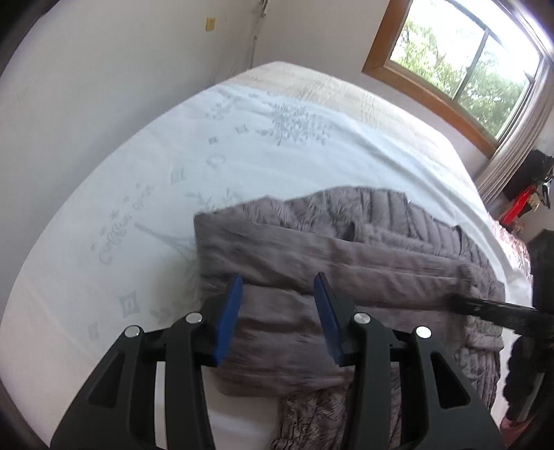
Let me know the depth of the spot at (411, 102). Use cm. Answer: 119.7
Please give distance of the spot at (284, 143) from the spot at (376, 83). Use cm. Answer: 144.8
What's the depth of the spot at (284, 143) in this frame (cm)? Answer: 37.0
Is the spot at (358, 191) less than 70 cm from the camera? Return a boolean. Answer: true
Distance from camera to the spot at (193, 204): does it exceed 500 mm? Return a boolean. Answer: false
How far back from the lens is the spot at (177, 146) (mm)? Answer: 332
